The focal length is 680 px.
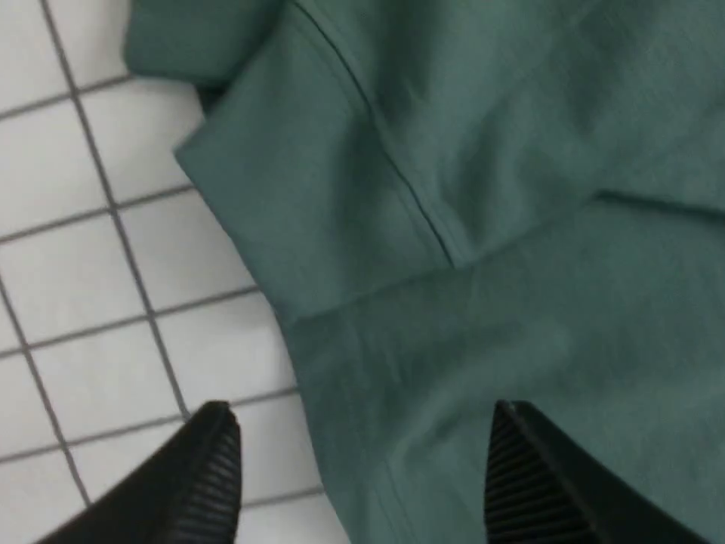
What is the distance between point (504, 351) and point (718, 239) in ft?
0.240

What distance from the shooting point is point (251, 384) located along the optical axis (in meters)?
0.236

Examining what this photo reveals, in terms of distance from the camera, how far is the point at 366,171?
217mm

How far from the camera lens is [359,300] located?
22.6 centimetres

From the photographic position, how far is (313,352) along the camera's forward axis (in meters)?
0.231

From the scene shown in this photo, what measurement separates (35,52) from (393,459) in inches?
7.08

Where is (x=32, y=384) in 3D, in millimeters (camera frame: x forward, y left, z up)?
(243, 118, -40)

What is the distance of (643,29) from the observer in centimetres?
20.2

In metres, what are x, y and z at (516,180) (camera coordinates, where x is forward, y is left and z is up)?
(0.213, -0.048, 0.028)

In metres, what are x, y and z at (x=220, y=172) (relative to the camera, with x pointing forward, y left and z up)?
(0.214, 0.045, 0.031)

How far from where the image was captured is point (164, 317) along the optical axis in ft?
0.767

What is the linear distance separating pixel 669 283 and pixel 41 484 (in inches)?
9.05

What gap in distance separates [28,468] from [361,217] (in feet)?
0.509

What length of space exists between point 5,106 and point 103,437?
118mm

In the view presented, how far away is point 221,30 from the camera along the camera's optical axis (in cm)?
21.3

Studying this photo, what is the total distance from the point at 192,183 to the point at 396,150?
64mm

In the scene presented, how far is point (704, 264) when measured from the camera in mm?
213

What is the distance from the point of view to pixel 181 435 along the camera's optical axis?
10.0cm
